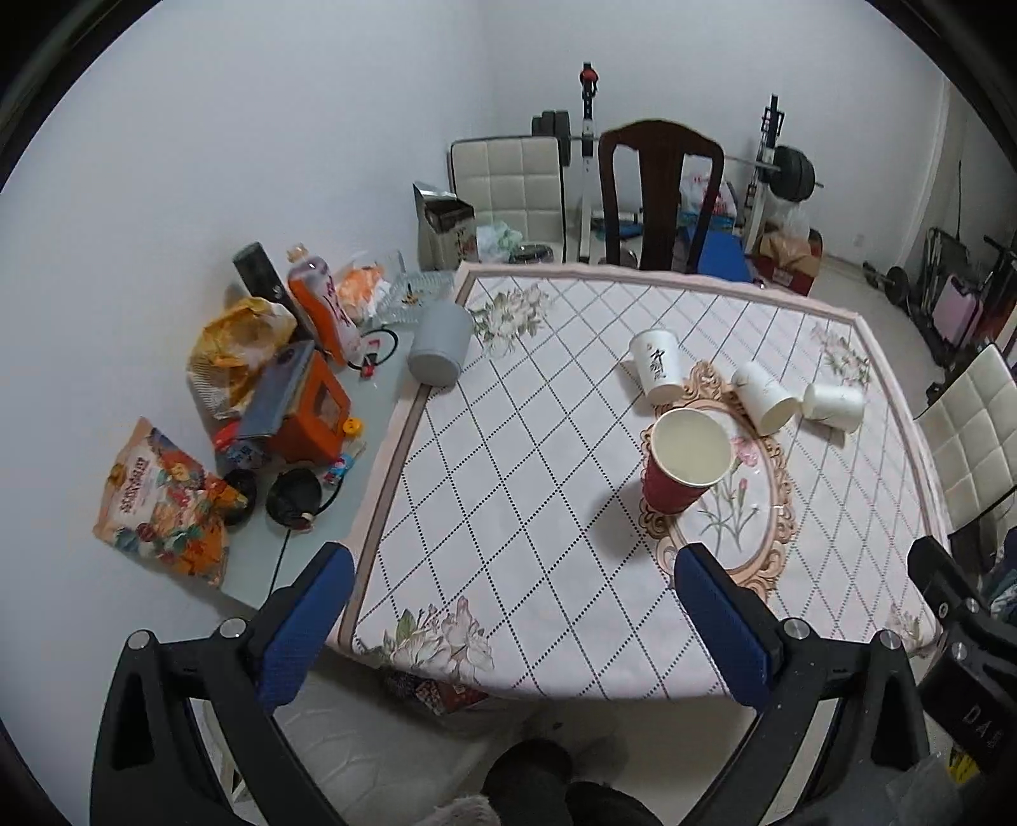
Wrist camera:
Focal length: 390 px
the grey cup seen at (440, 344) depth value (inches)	20.2
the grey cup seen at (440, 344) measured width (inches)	3.2
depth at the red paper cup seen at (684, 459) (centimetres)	35.7
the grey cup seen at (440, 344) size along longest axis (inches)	5.0
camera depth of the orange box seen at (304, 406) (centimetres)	43.8
